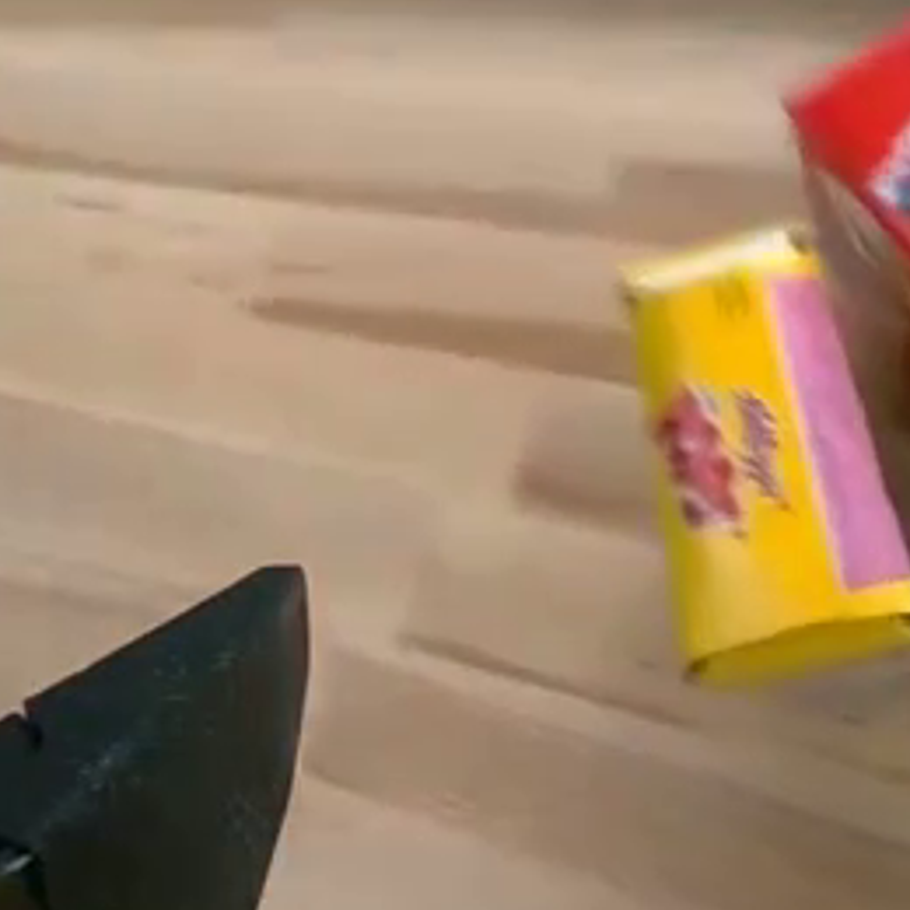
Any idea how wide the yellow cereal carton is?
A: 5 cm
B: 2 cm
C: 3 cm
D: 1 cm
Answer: C: 3 cm
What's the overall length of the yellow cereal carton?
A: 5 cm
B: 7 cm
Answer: B: 7 cm
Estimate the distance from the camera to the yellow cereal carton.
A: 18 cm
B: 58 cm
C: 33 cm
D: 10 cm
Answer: A: 18 cm
